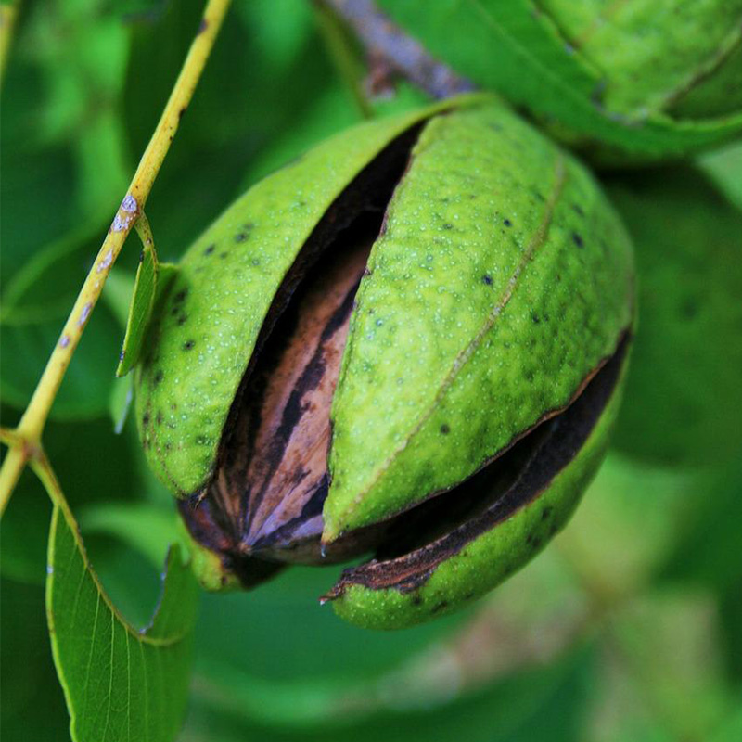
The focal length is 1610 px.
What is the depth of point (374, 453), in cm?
12.6
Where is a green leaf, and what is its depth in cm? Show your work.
Location: (142, 307)
Opposite edges: (123, 375), (153, 246)
Apparent size = sqrt((153 - 123)**2 + (375 - 246)**2) = 132 px
Real size ~ 1.1 cm
Depth = focal length * real size / apparent size = 1610 * 1.1 / 132 = 13.4 cm
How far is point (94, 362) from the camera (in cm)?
17.7
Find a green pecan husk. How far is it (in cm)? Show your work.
Location: (392, 364)
Opposite edges: (207, 582), (567, 156)
Apparent size = sqrt((567 - 207)**2 + (582 - 156)**2) = 558 px
Real size ~ 4.7 cm
Depth = focal length * real size / apparent size = 1610 * 4.7 / 558 = 13.6 cm
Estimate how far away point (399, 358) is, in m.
0.128
